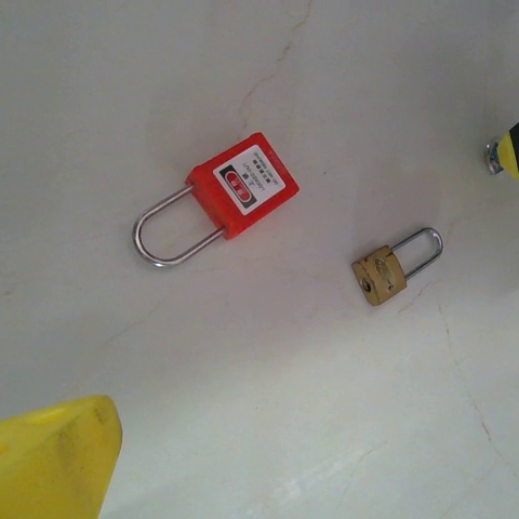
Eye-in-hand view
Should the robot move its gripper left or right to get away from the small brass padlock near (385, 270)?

left

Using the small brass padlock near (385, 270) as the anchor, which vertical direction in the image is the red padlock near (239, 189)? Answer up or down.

up

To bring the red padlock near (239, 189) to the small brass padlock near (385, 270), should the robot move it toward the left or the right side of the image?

right

